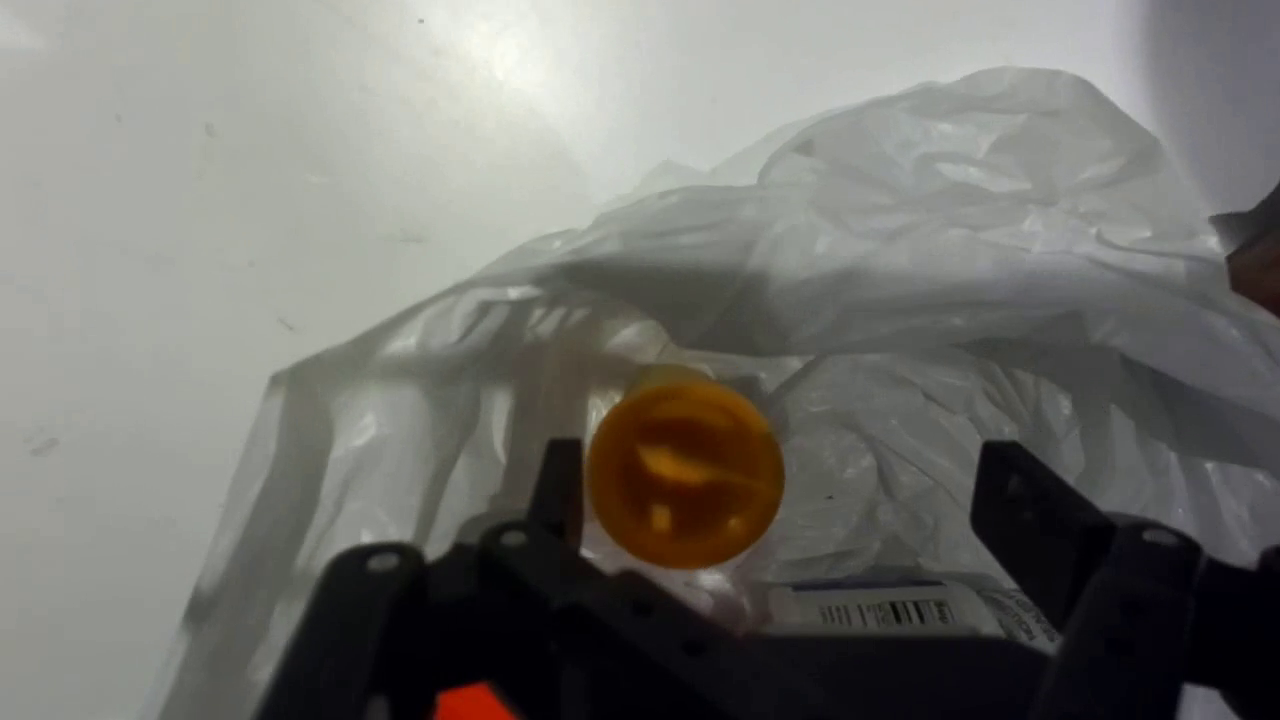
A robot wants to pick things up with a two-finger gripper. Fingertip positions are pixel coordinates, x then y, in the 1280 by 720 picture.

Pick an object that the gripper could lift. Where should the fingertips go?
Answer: [[584, 473], [790, 473]]

